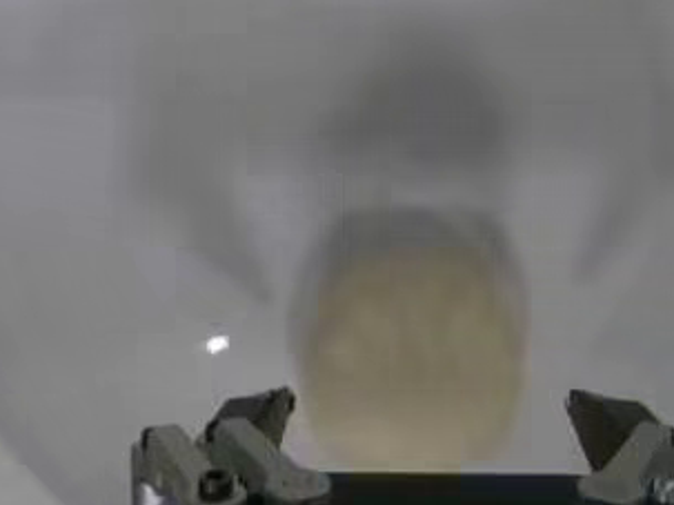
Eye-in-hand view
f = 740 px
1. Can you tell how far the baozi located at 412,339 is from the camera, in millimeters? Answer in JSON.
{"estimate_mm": 268}
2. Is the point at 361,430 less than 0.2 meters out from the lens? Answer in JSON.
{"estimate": false}
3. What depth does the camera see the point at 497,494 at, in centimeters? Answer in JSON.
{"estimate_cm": 15.8}
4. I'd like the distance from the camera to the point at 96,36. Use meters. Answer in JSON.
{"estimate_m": 0.254}
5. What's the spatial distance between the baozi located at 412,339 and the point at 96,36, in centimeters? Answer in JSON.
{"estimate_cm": 15.1}
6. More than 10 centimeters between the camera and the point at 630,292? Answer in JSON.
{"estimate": true}
